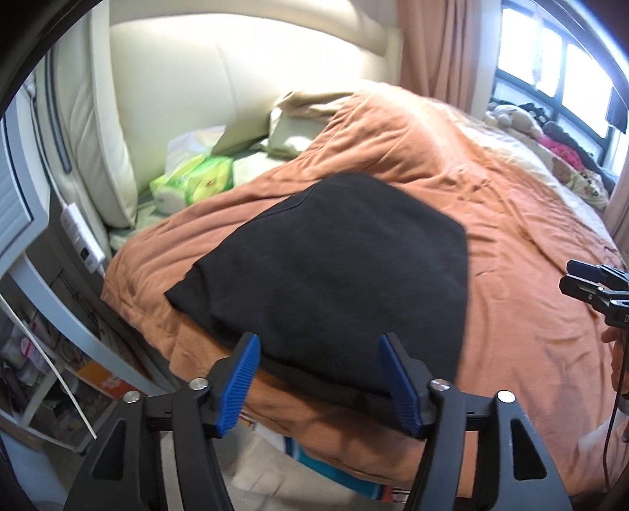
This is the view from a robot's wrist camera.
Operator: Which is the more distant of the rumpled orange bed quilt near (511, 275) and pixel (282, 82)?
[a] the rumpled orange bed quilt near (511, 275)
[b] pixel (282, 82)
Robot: b
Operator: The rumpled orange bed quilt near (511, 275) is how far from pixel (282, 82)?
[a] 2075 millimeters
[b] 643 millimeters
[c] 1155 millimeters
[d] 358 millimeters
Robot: b
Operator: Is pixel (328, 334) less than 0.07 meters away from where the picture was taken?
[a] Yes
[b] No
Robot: b
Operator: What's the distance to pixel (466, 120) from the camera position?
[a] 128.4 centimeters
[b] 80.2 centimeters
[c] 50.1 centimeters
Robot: b
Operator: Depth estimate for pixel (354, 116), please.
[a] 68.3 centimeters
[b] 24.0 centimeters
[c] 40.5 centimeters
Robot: c
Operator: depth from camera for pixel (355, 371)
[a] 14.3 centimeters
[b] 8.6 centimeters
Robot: a
